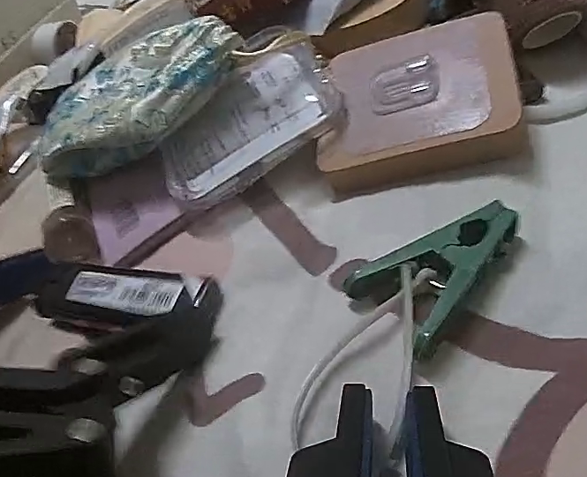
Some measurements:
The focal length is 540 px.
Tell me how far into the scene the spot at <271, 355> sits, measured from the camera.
Roughly 15.2 cm.
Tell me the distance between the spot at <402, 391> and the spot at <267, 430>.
It comes to 3.7 cm.
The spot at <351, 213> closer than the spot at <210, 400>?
No
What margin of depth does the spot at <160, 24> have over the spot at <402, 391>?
Around 14.9 cm deeper.
